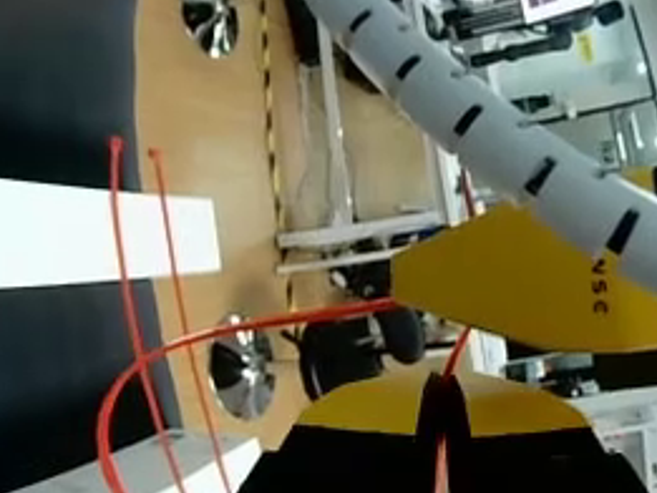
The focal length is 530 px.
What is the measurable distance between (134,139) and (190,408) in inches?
49.42

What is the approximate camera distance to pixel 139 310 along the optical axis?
500 mm

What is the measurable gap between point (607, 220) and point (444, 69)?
0.028 meters

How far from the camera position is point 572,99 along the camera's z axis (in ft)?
16.542

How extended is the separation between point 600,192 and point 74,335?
45.5 centimetres

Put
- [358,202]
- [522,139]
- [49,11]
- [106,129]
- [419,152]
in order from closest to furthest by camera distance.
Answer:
[522,139], [49,11], [106,129], [358,202], [419,152]

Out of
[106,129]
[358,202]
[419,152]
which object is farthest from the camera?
[419,152]

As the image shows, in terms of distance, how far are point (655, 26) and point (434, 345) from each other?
4.602 meters

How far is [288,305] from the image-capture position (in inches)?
86.57

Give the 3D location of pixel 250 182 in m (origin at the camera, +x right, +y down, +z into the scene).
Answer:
(-0.311, -0.244, 2.081)

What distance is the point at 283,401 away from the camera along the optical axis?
2.037m

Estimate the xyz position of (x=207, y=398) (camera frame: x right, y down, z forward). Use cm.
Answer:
(-40.7, 50.3, 167.0)

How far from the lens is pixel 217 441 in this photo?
0.445m

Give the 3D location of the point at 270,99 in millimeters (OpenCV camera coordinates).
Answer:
(-267, -634, 2275)

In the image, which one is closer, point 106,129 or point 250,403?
point 106,129

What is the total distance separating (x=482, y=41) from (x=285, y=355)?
239.4 centimetres

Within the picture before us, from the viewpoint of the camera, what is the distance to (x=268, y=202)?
2.170 meters

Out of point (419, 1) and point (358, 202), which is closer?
point (419, 1)

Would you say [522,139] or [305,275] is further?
[305,275]

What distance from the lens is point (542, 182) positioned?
0.198 ft

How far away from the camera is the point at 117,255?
0.352m

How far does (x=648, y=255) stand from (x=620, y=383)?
227.2 cm

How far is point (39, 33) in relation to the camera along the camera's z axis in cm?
40.7
